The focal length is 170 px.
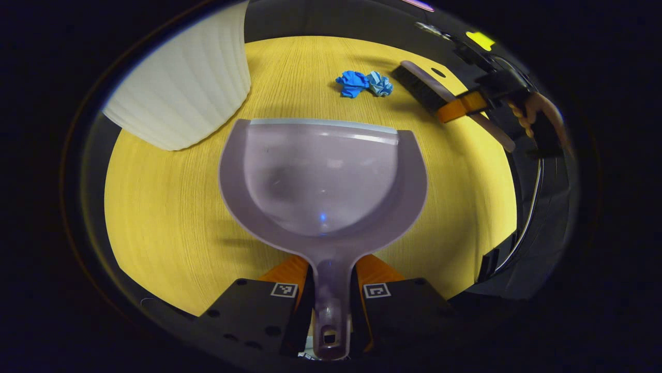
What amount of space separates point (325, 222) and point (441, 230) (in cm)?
16.3

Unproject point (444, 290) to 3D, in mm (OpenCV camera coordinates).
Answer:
(183, 186, 166)

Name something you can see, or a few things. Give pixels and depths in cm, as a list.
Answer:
- blue trash (364, 84): 18.5 cm
- dustpan (322, 176): 16.8 cm

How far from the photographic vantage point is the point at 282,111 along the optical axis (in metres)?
0.183

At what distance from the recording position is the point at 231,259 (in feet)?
0.458

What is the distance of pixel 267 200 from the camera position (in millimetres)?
156

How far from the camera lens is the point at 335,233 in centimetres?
15.3

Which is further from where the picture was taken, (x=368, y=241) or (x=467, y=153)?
(x=467, y=153)

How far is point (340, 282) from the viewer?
0.320 ft

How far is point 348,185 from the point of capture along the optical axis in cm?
16.9

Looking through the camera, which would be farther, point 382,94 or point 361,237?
point 382,94

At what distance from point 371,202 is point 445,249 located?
148 millimetres

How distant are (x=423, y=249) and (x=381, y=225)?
0.091 metres

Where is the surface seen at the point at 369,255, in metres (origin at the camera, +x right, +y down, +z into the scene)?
(0.031, 0.060, 0.119)

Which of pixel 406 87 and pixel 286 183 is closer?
pixel 286 183

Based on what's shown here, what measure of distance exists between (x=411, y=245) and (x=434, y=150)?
15.8 cm

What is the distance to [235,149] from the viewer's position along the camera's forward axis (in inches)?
5.69

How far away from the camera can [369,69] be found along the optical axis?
22.4cm
